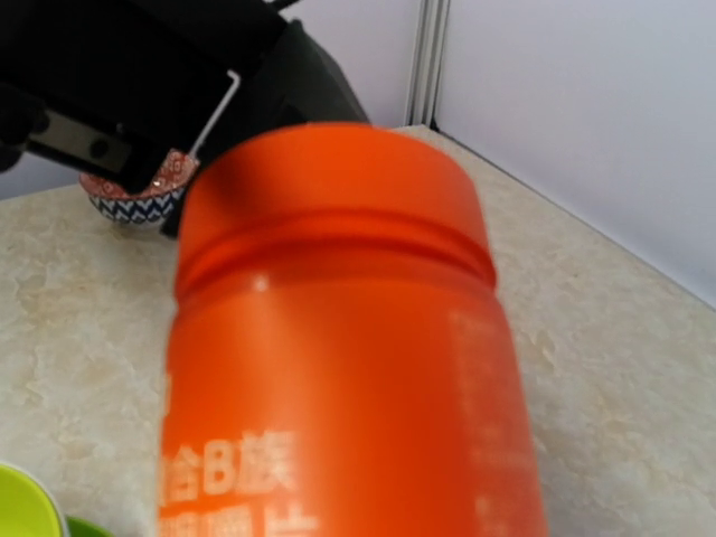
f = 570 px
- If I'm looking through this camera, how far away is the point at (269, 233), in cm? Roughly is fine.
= 7
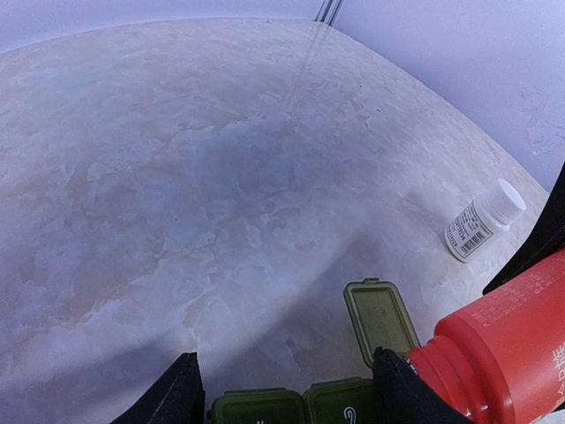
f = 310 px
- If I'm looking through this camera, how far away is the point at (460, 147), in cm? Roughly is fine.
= 35
